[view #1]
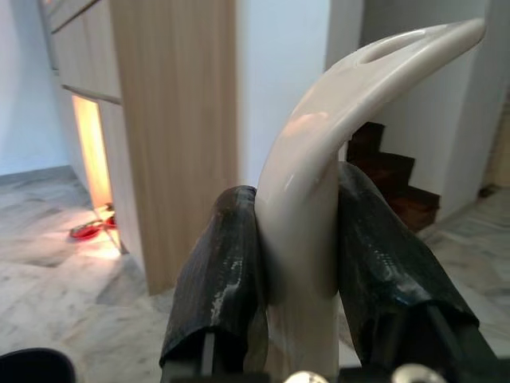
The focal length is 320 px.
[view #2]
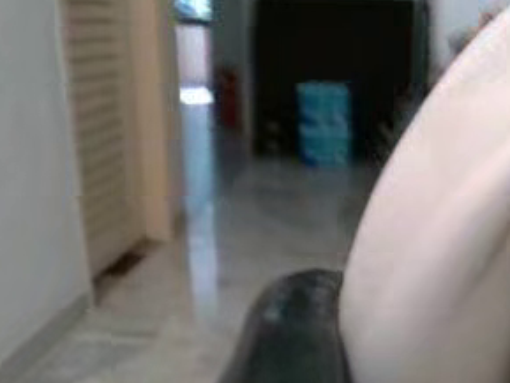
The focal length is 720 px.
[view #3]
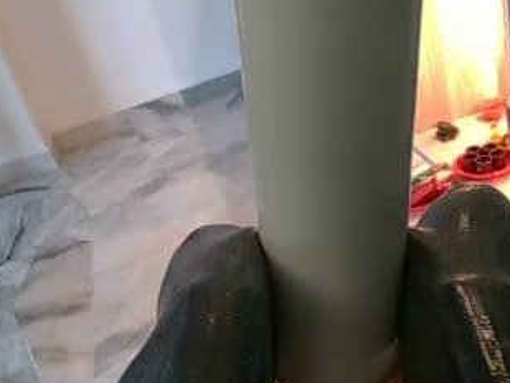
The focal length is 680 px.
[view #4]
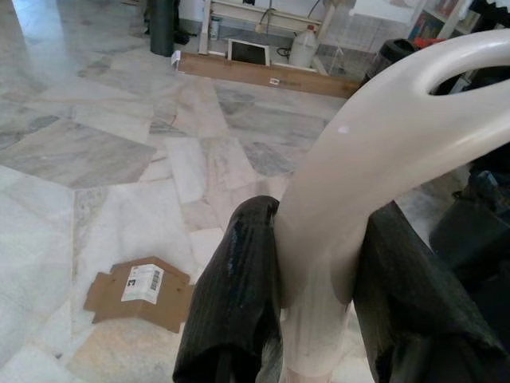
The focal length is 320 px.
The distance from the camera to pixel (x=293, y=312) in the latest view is 8 centimetres.
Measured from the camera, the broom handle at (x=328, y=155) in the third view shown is 8 centimetres away.
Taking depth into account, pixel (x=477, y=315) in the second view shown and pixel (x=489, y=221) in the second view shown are 1 centimetre apart.
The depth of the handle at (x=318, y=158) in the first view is 7 centimetres.
